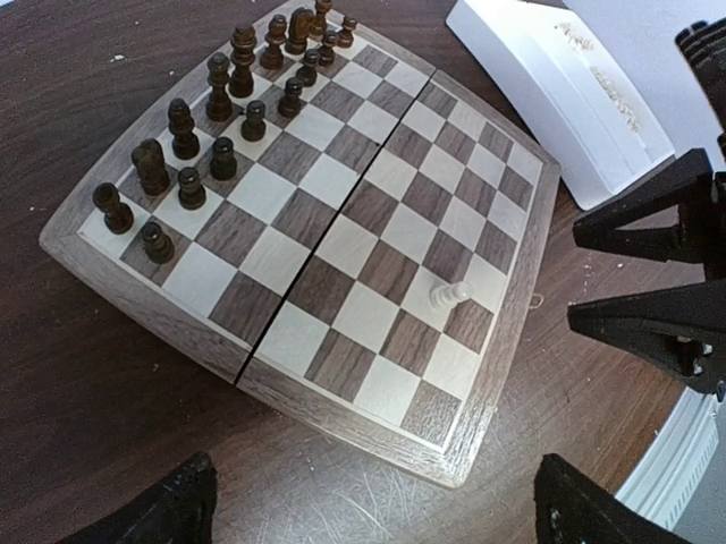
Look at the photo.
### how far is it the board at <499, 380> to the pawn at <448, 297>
0.067m

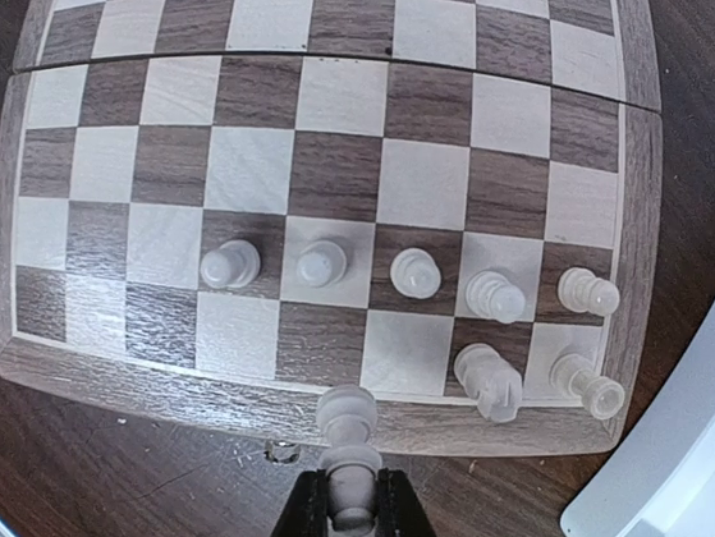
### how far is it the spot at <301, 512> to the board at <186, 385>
0.097m

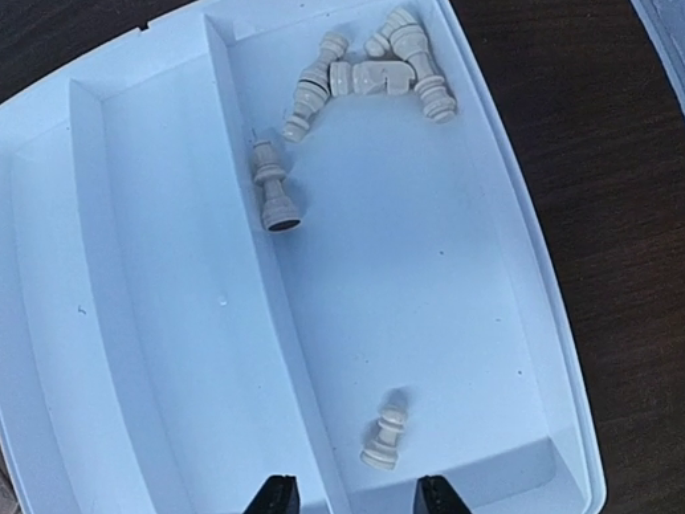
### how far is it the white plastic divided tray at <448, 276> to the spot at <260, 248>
0.082m

